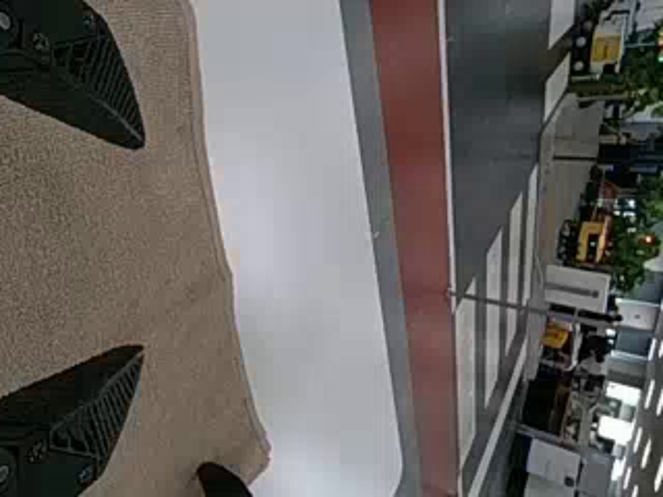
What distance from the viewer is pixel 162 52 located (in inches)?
11.27

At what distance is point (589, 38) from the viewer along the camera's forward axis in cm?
750.0

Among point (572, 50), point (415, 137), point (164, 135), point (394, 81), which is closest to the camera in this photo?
point (164, 135)

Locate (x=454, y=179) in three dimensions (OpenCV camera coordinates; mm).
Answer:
(910, -514, 3358)

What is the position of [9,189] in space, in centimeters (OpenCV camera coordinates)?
(-16.3, -3.0, 21.8)

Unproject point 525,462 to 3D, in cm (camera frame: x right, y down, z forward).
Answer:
(325.8, 361.9, 764.2)

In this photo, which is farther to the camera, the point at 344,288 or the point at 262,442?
the point at 344,288

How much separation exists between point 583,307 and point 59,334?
804.4 cm

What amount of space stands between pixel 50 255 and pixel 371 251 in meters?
0.39

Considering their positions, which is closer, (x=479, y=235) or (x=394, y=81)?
(x=394, y=81)

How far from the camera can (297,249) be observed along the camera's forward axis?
44.4 cm

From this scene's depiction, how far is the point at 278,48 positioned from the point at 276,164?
3.85 inches

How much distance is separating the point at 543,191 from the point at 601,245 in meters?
2.88

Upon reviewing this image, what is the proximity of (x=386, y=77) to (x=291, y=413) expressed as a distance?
2090 millimetres

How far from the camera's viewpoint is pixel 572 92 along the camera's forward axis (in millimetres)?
7697

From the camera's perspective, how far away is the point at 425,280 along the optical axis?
3.18 meters

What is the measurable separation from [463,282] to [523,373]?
450.0 centimetres

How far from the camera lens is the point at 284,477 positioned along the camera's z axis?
48.3 cm

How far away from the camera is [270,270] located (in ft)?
1.36

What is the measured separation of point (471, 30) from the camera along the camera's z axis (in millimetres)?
3220

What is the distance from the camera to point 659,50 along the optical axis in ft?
24.75

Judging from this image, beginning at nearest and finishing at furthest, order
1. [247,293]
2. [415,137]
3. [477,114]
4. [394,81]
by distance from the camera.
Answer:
1. [247,293]
2. [394,81]
3. [415,137]
4. [477,114]

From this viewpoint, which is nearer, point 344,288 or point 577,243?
point 344,288
